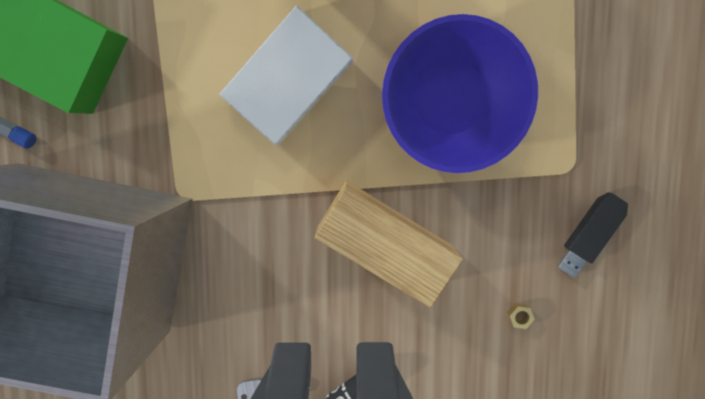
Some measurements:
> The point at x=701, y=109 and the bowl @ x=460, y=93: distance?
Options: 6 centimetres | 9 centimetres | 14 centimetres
14 centimetres
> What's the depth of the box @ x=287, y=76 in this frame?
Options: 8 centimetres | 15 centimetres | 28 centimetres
28 centimetres
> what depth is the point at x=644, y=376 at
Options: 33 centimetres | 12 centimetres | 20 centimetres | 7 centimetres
33 centimetres
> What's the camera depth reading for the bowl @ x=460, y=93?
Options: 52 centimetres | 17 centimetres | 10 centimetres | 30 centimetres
30 centimetres
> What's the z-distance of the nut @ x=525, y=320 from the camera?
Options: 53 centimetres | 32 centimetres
32 centimetres
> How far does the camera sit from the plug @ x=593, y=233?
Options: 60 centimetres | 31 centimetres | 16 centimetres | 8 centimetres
31 centimetres
